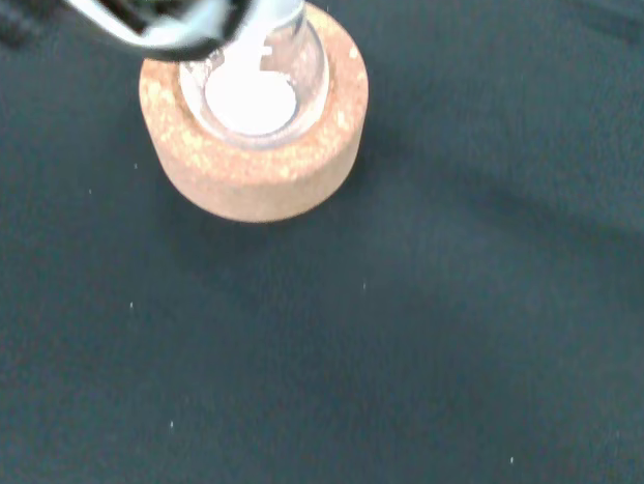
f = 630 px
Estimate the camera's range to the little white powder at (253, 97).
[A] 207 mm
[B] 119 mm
A
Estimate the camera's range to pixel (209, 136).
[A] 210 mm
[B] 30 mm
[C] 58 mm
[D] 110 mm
A
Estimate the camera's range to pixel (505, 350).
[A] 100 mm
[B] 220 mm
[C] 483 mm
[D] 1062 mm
B
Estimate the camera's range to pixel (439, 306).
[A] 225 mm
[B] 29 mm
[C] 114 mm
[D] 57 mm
A
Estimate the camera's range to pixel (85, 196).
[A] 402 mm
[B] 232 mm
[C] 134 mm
B
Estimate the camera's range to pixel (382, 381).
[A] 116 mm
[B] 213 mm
B
